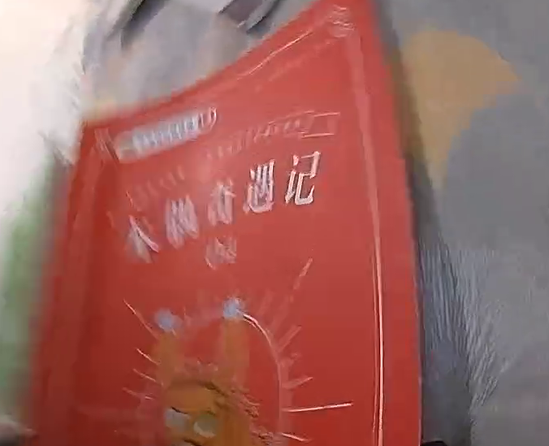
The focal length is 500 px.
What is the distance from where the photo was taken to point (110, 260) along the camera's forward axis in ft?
0.73

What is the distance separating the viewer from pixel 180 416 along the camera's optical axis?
0.16 metres

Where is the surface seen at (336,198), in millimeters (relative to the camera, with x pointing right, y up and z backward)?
(17, 7, -138)

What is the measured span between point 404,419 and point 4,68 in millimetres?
1935

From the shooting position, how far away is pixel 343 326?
0.398 feet

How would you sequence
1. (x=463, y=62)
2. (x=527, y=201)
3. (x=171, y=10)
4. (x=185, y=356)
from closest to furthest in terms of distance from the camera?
1. (x=527, y=201)
2. (x=463, y=62)
3. (x=185, y=356)
4. (x=171, y=10)

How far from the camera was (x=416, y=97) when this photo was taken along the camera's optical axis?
0.13 m

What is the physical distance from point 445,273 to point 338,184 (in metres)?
0.04

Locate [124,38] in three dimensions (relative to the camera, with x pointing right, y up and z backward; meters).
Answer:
(-0.103, 0.138, -0.337)

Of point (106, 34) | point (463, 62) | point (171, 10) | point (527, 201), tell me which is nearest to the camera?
point (527, 201)

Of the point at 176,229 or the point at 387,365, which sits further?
the point at 176,229

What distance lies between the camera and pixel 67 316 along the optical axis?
21.3 cm

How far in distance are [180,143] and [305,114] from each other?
74 mm

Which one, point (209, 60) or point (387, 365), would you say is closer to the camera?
point (387, 365)

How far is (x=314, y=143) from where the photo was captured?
0.15m

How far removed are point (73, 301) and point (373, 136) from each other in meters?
0.16

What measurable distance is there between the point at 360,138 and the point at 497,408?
7.9cm

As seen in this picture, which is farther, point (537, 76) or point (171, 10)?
point (171, 10)

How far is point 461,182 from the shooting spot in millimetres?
109

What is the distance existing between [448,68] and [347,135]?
0.04 meters

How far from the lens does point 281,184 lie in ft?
0.52

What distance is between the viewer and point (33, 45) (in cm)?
173.2

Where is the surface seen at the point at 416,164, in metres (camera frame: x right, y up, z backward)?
(0.035, 0.015, -0.121)
